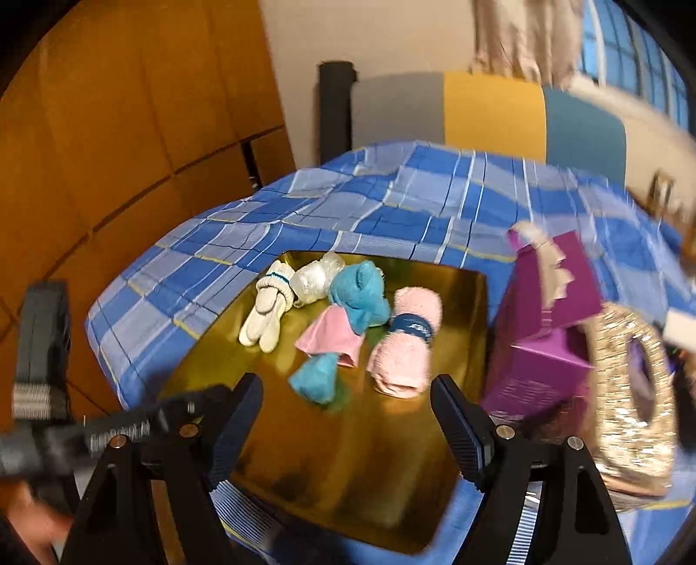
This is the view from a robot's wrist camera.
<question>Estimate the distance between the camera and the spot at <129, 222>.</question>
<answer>About 65.2 cm</answer>
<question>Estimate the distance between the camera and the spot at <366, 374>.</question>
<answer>About 25.7 cm</answer>
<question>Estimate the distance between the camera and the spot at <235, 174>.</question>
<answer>About 104.1 cm</answer>
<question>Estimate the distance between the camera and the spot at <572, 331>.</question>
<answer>About 11.4 cm</answer>
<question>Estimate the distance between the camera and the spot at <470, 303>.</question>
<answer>About 29.4 cm</answer>
